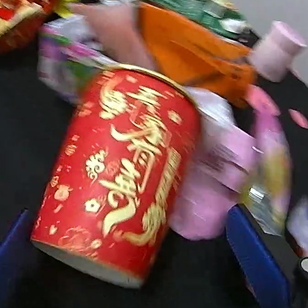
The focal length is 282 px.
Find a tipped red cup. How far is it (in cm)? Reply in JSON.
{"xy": [120, 173], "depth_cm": 10.0}
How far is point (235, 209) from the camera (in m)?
0.107
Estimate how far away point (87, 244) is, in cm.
9.1
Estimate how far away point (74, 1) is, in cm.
21.6
